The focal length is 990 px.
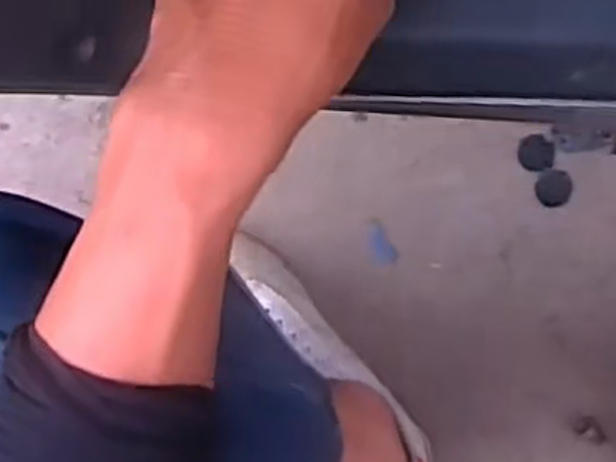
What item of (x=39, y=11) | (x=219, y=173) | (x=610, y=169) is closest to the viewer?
(x=219, y=173)

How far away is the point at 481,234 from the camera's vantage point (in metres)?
0.80

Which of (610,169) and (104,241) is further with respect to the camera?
(610,169)

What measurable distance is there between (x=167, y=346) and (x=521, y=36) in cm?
22.5

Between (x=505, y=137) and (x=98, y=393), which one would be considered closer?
(x=98, y=393)

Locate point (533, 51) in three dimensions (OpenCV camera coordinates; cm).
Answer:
(10.4, -8.3, 45.6)

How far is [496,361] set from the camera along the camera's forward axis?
812 millimetres

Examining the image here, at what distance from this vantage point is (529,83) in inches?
18.31

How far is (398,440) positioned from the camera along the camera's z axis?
0.73 meters

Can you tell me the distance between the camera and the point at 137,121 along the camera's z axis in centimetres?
33.4

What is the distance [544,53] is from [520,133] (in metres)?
0.36

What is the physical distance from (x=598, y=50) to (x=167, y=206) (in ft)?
0.77

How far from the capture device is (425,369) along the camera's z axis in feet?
2.69

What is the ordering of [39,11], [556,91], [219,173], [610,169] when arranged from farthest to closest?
[610,169] → [556,91] → [39,11] → [219,173]

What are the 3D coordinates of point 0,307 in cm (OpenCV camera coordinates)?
(-11.7, 2.9, 38.3)

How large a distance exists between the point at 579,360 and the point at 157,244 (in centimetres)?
55.7

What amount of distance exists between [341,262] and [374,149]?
9.7 centimetres

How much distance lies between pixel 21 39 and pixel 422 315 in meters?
0.49

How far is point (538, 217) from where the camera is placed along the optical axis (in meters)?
0.81

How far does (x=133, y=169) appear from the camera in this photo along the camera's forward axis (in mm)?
334

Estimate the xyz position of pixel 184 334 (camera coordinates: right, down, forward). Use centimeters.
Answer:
(-4.2, 3.6, 34.3)

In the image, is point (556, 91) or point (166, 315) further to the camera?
point (556, 91)

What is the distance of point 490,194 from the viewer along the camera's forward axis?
2.629 ft
